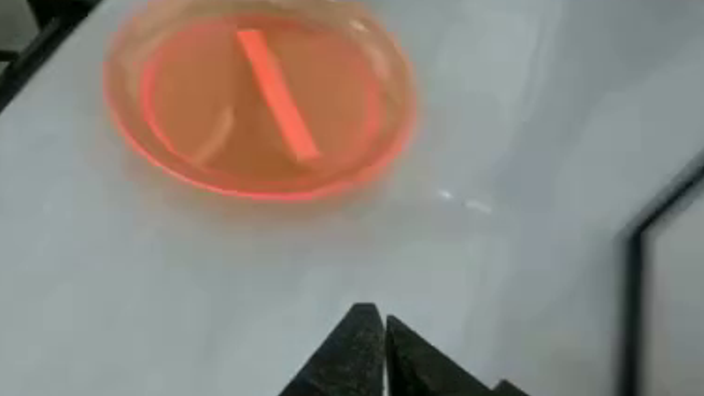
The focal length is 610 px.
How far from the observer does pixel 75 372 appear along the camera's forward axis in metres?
0.219

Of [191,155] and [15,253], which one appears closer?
[15,253]

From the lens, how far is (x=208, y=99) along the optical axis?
0.302m

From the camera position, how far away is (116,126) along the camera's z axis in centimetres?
28.9

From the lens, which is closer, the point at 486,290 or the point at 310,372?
the point at 310,372

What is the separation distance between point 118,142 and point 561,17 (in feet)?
0.924

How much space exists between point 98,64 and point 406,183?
6.73 inches

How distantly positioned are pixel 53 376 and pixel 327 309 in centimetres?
11.0

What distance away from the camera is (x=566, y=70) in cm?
36.8

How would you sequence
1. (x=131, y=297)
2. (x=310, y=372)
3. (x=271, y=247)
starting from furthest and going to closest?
(x=271, y=247), (x=131, y=297), (x=310, y=372)

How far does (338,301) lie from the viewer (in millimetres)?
256

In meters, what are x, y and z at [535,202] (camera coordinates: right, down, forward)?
(0.089, 0.003, 0.305)

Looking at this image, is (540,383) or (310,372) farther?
(540,383)

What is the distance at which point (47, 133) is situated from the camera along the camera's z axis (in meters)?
0.280

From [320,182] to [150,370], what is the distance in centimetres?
11.2

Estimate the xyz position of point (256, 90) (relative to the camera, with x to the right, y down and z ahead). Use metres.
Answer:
(-0.049, -0.055, 0.311)

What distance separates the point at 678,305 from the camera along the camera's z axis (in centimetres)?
28.4

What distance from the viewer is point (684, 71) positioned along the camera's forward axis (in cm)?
38.4

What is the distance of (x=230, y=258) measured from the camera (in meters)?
0.259

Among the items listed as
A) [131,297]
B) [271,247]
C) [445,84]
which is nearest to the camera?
[131,297]

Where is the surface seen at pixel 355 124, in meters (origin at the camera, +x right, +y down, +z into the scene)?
(0.001, -0.037, 0.310)

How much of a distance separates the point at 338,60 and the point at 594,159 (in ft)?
0.477

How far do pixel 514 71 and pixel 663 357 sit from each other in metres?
0.174
